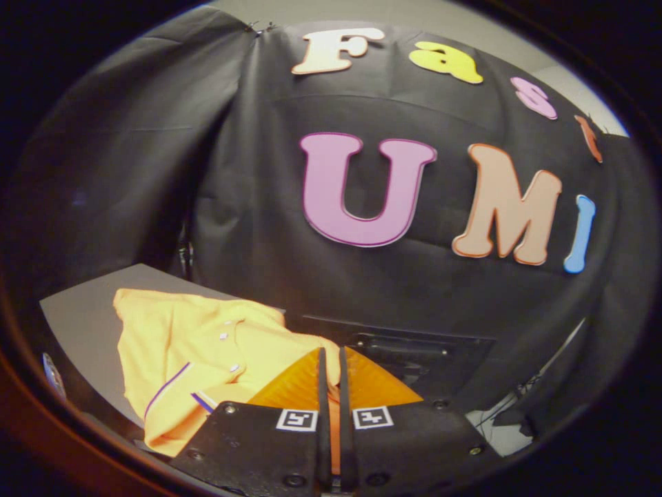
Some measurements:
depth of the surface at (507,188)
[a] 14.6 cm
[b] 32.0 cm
[b]
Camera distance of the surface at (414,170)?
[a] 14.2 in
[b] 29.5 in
[a]
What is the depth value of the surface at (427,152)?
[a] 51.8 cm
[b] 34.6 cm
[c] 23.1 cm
[b]
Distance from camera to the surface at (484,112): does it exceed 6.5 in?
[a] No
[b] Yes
[b]
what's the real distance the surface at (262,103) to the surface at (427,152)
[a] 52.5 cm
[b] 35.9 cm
[b]
